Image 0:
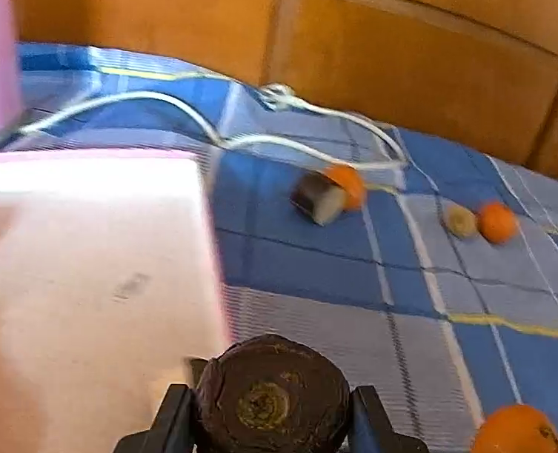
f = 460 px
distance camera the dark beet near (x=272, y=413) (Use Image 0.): about 0.103 m
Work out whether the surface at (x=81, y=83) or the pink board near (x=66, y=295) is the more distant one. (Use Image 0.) the surface at (x=81, y=83)
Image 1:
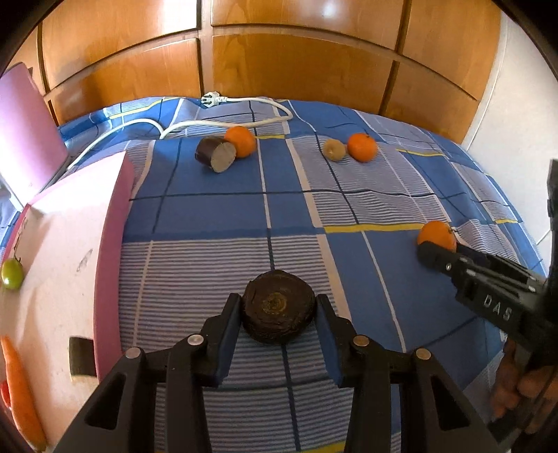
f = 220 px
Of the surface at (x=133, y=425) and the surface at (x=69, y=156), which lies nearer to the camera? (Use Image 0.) the surface at (x=133, y=425)
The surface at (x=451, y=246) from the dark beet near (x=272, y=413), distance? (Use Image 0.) about 0.301 m
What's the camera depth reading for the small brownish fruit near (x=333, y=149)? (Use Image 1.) about 0.222 m
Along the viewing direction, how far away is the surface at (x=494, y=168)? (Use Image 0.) about 0.509 m
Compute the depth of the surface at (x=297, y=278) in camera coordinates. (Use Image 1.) about 0.117 m
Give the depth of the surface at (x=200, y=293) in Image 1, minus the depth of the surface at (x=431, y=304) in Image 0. -0.170 m
